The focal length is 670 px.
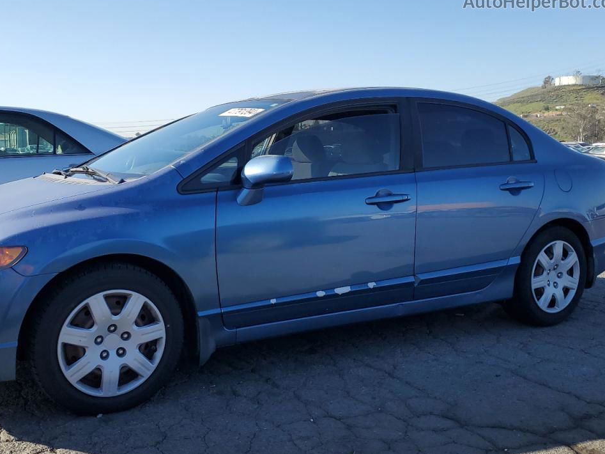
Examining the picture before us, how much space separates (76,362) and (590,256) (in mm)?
3676

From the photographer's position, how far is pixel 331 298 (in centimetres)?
387

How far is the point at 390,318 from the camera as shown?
438cm

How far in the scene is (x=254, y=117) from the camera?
3.96 metres

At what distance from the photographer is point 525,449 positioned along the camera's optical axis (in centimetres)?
300

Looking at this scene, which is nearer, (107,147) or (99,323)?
(99,323)

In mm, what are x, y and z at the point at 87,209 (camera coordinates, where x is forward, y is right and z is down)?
(3271, -1059, -87)

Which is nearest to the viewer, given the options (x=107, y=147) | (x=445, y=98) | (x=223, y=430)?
(x=223, y=430)

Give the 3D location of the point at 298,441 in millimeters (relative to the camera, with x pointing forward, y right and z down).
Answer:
(3015, -17, 971)

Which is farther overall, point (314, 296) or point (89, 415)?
point (314, 296)

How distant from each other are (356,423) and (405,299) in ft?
3.74

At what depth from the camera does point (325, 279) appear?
3826mm

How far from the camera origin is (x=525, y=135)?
4849 millimetres

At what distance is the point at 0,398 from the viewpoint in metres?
3.40

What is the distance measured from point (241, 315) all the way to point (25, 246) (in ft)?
3.85

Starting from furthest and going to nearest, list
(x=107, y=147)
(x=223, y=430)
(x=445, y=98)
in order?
(x=107, y=147) > (x=445, y=98) > (x=223, y=430)

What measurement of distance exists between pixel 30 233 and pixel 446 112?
9.14 ft

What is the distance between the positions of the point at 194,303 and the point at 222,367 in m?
0.64

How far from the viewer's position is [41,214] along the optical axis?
320 centimetres

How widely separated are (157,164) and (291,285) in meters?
1.03

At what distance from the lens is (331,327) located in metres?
4.25

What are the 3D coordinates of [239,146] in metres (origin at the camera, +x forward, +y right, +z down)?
(3.72, -0.35, -0.44)

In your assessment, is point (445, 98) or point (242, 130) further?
point (445, 98)
